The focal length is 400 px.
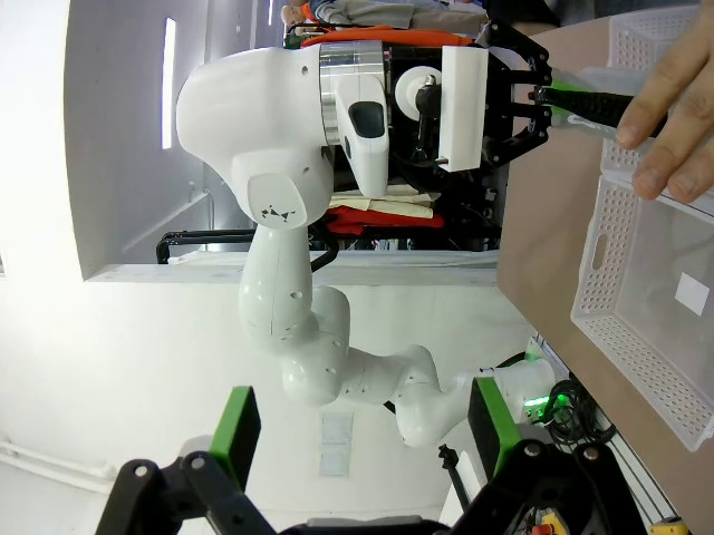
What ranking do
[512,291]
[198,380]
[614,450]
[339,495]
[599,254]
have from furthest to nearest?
1. [339,495]
2. [198,380]
3. [512,291]
4. [614,450]
5. [599,254]

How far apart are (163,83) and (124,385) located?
7.149 ft

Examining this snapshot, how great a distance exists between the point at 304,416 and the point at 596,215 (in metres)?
1.886

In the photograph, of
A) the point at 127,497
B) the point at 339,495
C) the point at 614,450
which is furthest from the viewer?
the point at 339,495

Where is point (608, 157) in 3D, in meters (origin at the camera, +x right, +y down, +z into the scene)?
(0.318, -0.148, 0.435)

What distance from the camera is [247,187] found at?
1.092 feet

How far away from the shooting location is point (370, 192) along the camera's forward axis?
0.981ft

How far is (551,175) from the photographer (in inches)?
27.24

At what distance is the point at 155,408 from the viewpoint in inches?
78.78

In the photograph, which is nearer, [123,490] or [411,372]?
[123,490]

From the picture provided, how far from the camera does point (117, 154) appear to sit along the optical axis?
213.4 cm

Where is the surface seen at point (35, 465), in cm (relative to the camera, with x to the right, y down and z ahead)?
(-248.9, 147.5, 212.7)

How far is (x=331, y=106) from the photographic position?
0.922 feet

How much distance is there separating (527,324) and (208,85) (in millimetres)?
2066

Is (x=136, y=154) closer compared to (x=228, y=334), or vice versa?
(x=228, y=334)

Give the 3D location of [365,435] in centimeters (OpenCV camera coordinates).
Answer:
(3.6, 89.0, 211.6)

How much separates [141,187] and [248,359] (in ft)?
4.924

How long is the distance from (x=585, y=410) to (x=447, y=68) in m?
0.794

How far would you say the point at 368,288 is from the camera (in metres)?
1.871

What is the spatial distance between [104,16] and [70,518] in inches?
127.08

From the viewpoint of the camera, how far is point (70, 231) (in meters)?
1.694

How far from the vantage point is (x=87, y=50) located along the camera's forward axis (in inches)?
63.10

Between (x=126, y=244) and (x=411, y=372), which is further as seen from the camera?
(x=126, y=244)
